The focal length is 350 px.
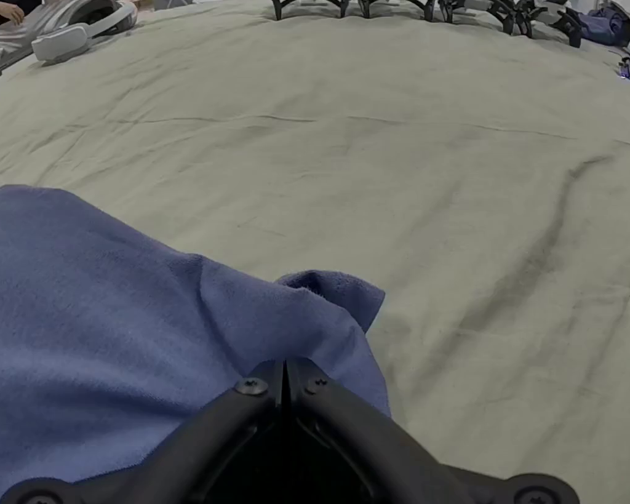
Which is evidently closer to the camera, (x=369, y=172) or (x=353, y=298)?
(x=353, y=298)

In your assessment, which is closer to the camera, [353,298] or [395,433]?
[395,433]

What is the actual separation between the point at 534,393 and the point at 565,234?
4.19 inches

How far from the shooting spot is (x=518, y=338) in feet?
0.451

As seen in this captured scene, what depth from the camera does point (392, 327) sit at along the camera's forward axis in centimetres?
14.4

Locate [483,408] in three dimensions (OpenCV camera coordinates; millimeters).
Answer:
(65, 62, 119)

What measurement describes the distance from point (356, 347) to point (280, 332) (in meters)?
0.027

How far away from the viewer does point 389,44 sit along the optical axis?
0.416m

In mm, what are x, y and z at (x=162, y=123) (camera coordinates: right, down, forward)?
(-132, -110, 270)

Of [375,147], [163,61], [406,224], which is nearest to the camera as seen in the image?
[406,224]

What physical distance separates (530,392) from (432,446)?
4.9 cm

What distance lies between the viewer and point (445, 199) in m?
0.197

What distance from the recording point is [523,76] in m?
0.348

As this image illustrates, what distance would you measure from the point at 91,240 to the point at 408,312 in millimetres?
131

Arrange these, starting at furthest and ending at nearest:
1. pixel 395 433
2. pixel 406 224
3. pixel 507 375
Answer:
pixel 406 224 → pixel 507 375 → pixel 395 433

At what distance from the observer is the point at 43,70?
19.20 inches

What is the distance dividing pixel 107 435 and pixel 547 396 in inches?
6.45

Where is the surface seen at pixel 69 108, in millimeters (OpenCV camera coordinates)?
(-289, -163, 318)

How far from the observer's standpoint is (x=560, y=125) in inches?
10.42

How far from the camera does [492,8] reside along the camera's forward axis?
532mm

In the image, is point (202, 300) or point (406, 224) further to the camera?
point (406, 224)

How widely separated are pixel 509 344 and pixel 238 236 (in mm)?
141

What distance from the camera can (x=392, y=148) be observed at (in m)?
0.234
